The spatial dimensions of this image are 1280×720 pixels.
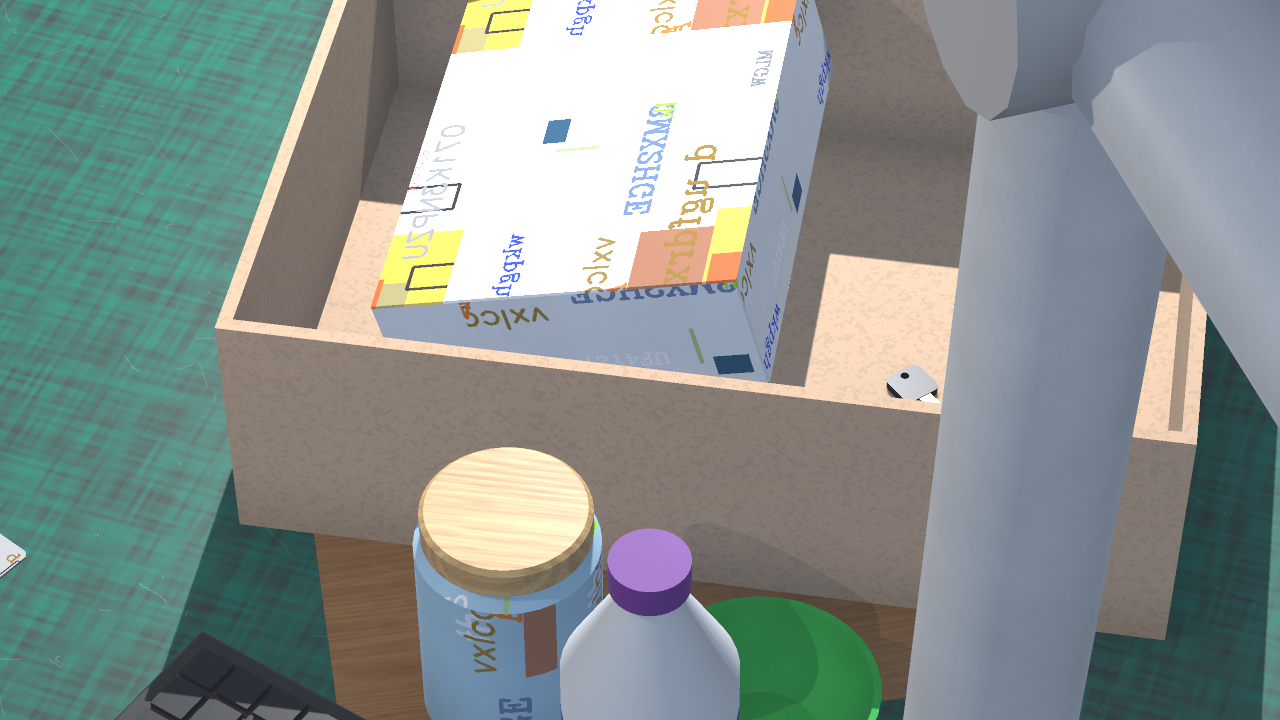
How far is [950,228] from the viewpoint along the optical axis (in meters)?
1.621

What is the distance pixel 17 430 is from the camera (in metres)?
1.535

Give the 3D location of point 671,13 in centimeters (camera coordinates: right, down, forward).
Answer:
(1.4, -15.8, 156.8)

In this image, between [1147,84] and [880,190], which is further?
[880,190]

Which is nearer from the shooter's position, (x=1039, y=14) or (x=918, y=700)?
(x=1039, y=14)

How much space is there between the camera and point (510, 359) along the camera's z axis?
1.396m

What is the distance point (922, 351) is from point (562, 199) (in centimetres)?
18.9

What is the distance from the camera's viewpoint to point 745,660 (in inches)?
56.00

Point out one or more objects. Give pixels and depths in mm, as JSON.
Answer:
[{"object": "jar", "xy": [502, 582], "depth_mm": 1323}]

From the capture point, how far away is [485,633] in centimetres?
134.1

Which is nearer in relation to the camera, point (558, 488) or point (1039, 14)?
point (1039, 14)

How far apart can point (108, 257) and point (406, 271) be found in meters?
0.197

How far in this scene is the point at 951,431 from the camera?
878 millimetres

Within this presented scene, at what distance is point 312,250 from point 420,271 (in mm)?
85

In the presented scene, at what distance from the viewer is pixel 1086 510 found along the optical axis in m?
0.882

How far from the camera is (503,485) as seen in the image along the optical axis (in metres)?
1.352

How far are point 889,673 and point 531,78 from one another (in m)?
0.325

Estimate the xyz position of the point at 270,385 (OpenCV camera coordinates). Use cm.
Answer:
(-15.3, 1.1, 142.8)
